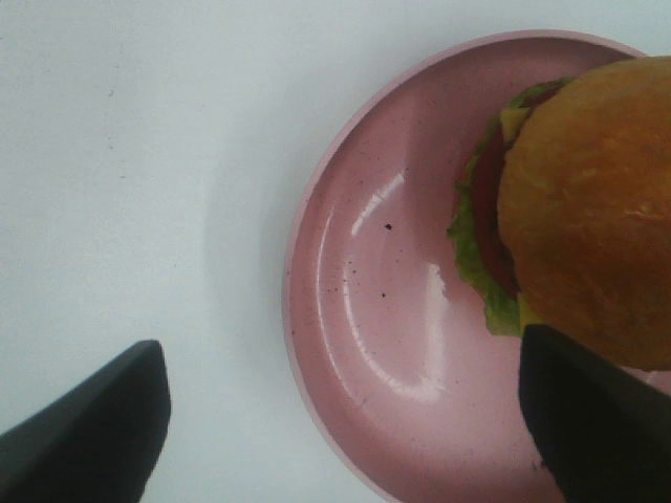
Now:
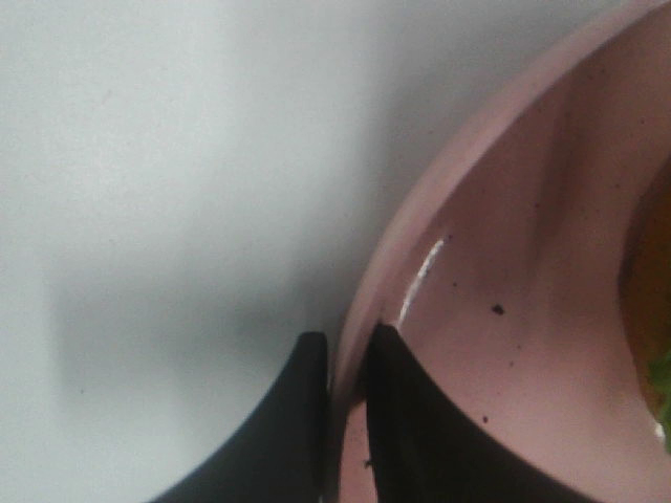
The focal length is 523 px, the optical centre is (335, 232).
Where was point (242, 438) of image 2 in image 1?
on the gripper
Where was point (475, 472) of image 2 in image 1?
on the gripper
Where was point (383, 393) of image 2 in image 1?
on the gripper
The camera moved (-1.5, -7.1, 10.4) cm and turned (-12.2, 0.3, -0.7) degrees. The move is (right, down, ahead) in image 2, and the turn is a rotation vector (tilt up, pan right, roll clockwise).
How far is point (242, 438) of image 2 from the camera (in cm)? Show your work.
Match in image 1: it moves with the camera, so can't triangulate
Depth ≈ 7.7 cm
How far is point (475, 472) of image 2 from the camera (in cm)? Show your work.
Match in image 1: it moves with the camera, so can't triangulate
Depth ≈ 6.6 cm
